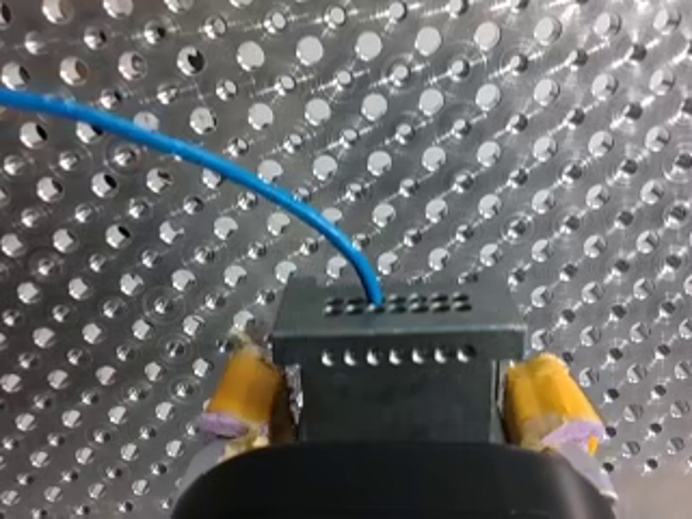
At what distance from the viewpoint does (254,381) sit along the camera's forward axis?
0.443 feet

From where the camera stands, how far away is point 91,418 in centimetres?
28.5

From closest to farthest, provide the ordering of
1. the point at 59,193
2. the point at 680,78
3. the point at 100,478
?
the point at 680,78, the point at 59,193, the point at 100,478

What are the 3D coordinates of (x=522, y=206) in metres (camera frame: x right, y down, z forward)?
(0.066, -0.020, 0.241)

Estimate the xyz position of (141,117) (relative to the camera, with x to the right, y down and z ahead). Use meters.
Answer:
(-0.071, -0.049, 0.235)

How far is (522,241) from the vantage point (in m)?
0.25

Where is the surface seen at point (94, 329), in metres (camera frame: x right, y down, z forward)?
(-0.101, 0.028, 0.268)

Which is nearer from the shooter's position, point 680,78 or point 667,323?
point 680,78

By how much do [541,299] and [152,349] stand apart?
0.16 meters

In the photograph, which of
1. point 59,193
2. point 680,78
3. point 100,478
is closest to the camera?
point 680,78

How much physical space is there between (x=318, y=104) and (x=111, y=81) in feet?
0.23

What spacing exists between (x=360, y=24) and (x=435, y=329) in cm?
13.5

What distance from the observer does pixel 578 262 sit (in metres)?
0.25

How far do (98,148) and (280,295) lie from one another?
0.276ft

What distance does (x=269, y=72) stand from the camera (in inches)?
8.93

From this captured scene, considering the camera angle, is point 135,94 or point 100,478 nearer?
point 135,94

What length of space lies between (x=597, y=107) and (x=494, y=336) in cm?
13.9

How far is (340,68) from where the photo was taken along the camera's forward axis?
225mm

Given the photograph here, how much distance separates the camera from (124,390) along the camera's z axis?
0.915 feet

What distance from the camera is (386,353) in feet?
0.41

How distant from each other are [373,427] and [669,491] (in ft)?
0.75

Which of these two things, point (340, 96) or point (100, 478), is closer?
point (340, 96)

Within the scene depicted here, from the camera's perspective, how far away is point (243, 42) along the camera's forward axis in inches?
8.79
